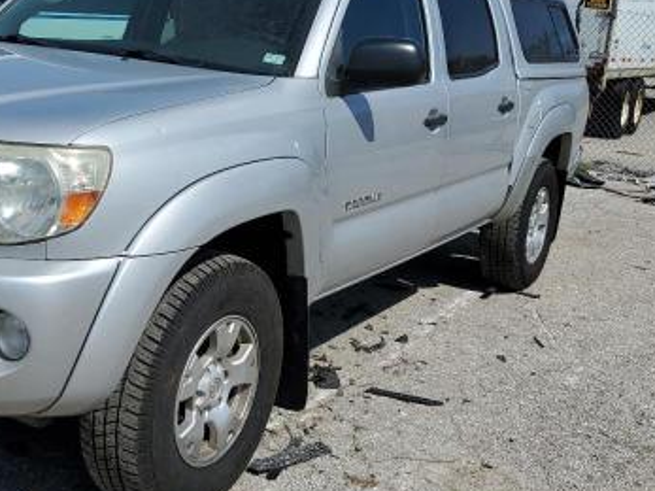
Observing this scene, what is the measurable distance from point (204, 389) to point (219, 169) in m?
0.71

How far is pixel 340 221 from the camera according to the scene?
3.58 m

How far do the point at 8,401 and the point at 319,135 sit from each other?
146 centimetres

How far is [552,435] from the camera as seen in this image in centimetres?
403

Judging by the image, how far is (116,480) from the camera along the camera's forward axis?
2.73 meters

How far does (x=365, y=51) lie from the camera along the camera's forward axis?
10.9 ft

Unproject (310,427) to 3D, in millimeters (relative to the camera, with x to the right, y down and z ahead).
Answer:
(-72, 733, 3813)

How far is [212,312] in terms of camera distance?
280cm

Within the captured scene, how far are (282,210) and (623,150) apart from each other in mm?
11971

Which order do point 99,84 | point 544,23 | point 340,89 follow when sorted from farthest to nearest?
point 544,23 > point 340,89 > point 99,84

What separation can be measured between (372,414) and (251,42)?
1.64m

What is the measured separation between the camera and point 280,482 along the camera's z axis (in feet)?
11.0

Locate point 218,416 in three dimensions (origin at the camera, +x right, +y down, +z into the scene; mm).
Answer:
(-355, 552, 3024)

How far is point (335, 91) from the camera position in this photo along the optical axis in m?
3.42

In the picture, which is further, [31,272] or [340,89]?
[340,89]

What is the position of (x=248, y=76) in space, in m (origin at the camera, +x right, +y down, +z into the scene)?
(-0.28, -0.59, 3.24)

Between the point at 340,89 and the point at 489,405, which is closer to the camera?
the point at 340,89

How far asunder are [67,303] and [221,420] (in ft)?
2.85

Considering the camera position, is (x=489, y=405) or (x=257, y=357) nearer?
(x=257, y=357)

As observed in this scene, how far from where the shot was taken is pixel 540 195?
19.9ft

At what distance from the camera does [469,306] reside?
5.68 m

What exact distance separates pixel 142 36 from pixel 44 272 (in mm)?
1559

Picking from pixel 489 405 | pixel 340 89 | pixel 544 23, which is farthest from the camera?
pixel 544 23
